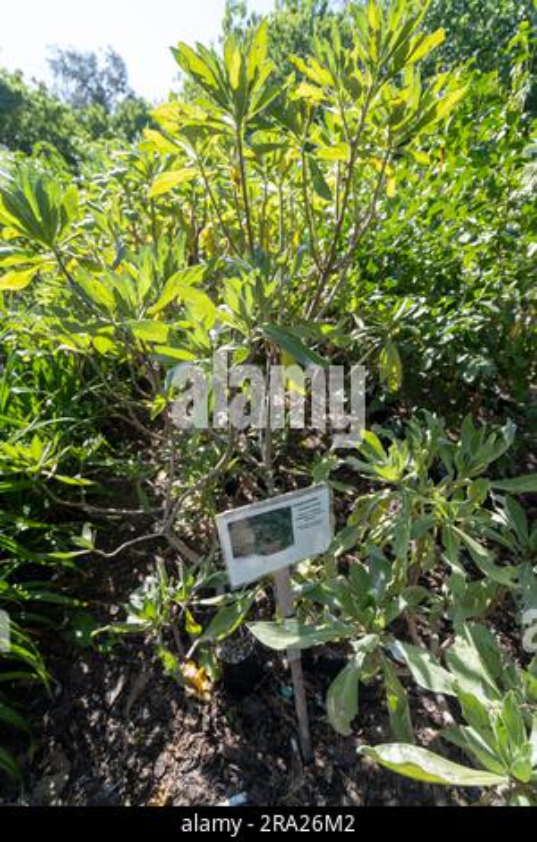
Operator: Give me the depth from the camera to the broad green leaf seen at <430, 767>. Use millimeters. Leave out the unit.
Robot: 607
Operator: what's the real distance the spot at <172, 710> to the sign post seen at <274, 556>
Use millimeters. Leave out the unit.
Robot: 492
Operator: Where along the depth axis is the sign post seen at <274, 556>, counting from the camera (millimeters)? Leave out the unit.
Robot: 831
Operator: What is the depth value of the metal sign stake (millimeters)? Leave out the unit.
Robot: 944
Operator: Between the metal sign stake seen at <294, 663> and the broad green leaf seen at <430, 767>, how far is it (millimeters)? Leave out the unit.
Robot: 363
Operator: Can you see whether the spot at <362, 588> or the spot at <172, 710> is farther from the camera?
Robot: spot at <172, 710>
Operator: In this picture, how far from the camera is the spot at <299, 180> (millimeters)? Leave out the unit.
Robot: 1094
